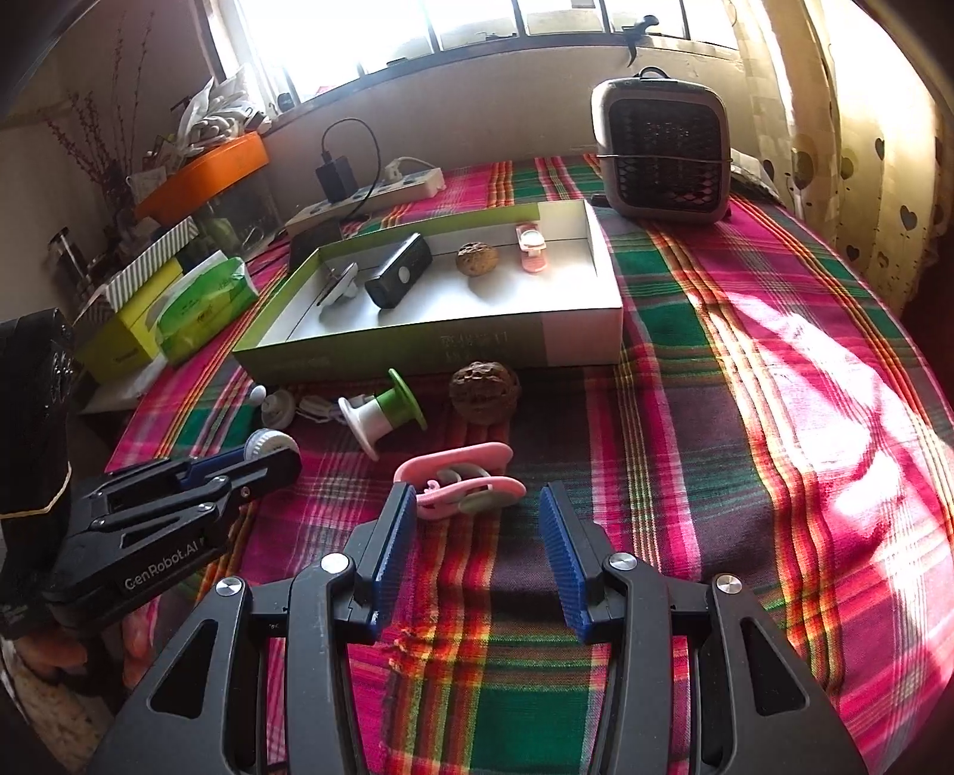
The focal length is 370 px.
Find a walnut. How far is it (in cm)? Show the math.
Position in the image: (485, 391)
Edge pixels: (449, 393), (520, 393)
Apparent size = 520 - 449 = 71 px
Actual size: about 3.1 cm
Distance = focal length * actual size / apparent size = 370 * 3.1 / 71 = 16.2 cm
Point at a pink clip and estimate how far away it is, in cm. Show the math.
Position in the image: (452, 483)
Edge pixels: (452, 449), (465, 513)
Apparent size = sqrt((465 - 452)^2 + (513 - 449)^2) = 65 px
Actual size: about 2.6 cm
Distance = focal length * actual size / apparent size = 370 * 2.6 / 65 = 14.8 cm
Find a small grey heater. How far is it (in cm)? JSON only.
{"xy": [660, 130], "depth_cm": 20.2}
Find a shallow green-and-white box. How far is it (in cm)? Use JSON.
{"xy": [561, 316], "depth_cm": 15.8}
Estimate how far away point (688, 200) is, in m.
0.235
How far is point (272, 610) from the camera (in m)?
0.063
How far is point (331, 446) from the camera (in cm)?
18.3
